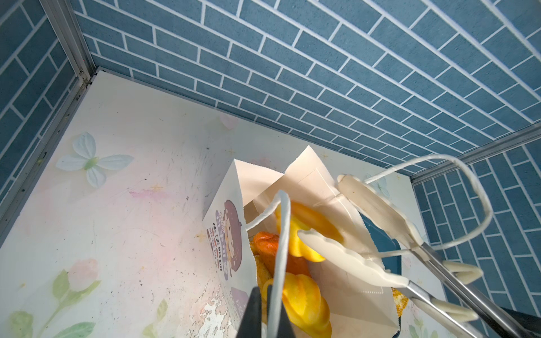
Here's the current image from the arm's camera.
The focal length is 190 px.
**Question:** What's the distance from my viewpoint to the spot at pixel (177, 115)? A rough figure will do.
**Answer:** About 50 cm

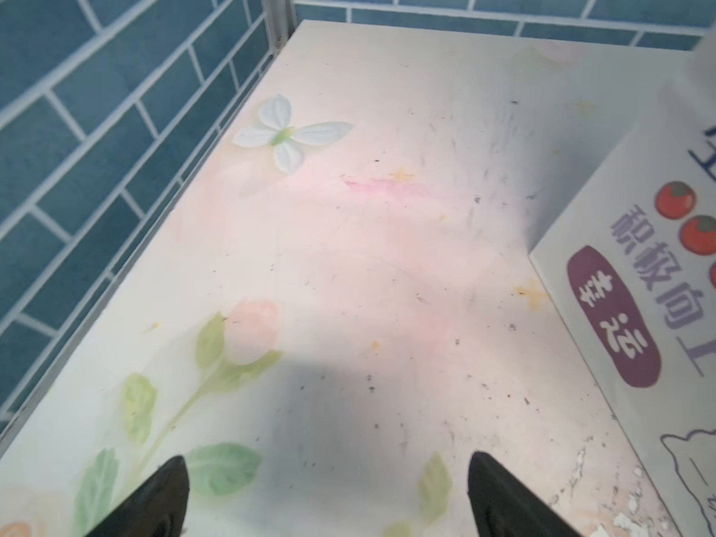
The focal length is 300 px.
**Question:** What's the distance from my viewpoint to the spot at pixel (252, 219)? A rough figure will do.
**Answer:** About 25 cm

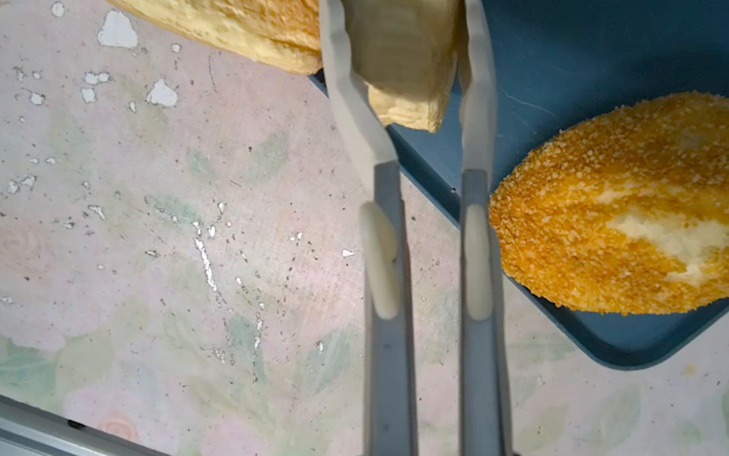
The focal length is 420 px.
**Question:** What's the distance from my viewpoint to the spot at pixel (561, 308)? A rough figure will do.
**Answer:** About 24 cm

